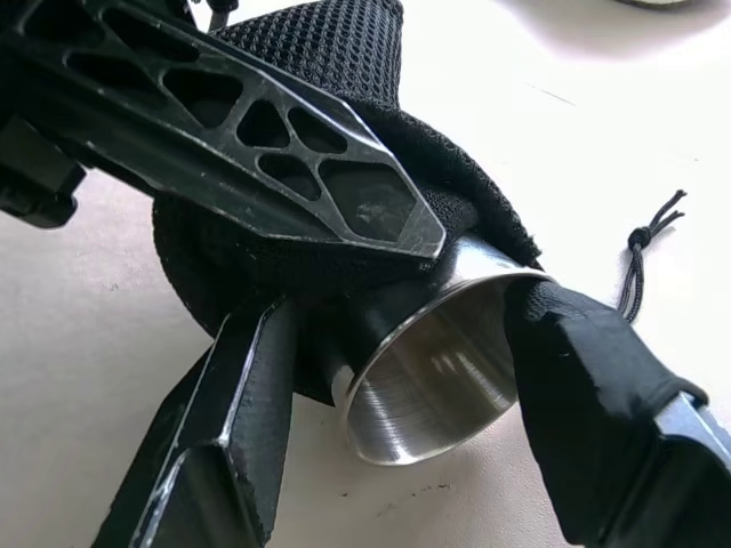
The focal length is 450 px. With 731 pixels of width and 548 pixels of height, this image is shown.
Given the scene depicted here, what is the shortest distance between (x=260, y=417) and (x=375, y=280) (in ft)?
0.096

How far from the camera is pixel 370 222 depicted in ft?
0.241

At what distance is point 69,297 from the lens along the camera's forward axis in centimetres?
16.0

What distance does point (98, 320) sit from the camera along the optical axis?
0.497ft

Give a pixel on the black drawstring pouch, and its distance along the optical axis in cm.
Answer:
[331,69], 9.3 cm

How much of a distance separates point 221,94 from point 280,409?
0.174ft

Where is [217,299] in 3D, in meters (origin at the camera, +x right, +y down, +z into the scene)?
(-0.029, 0.006, 0.091)

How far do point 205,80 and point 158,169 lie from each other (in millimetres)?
18

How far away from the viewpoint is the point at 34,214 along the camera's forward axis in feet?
0.270

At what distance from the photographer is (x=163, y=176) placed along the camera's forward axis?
66 mm

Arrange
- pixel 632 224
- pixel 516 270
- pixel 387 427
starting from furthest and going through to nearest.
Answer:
1. pixel 632 224
2. pixel 387 427
3. pixel 516 270

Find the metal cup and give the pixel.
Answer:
(440, 372)

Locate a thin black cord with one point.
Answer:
(639, 239)

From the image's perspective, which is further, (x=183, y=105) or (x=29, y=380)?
(x=29, y=380)

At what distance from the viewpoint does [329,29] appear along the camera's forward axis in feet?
0.347

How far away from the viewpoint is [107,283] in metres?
0.163

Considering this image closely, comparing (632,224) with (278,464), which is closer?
(278,464)

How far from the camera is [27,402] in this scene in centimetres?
13.2

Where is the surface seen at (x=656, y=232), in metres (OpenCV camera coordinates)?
(0.104, -0.014, 0.158)
